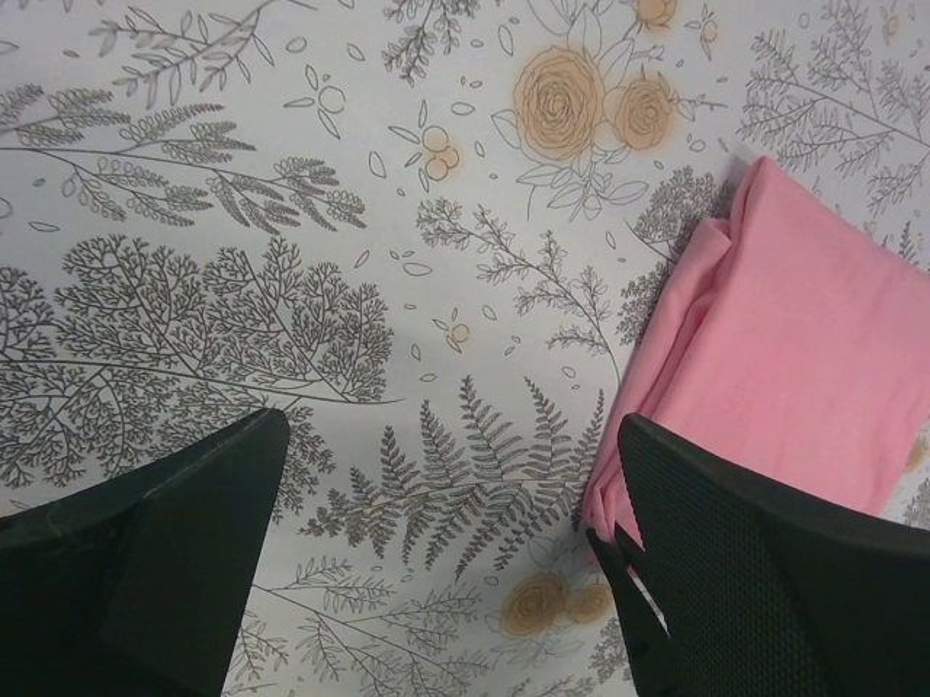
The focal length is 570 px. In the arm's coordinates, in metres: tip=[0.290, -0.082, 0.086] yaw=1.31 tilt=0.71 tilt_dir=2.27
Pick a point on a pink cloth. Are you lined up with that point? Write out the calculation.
Pink cloth: at (782, 356)
Going straight down, the gripper lands at: (366, 350)
Gap right in the image ≈ 0.207 m
Gap up in the image ≈ -0.024 m
Image right, in the arm's axes = (cos(yaw), sin(yaw)) = (cos(1.31), sin(1.31)) = (0.258, 0.966)
Image up, in the arm's axes = (-sin(yaw), cos(yaw)) = (-0.966, 0.258)
Move = gap right * image right + gap up * image up = 0.207 * (0.258, 0.966) + (-0.024) * (-0.966, 0.258) = (0.077, 0.194) m
Target = tip + move = (0.290, -0.082) + (0.077, 0.194) = (0.367, 0.112) m
Distance to move = sqrt(0.077^2 + 0.194^2) = 0.209 m
Lined up (within 0.02 m)? 0.209 >= 0.02, so no
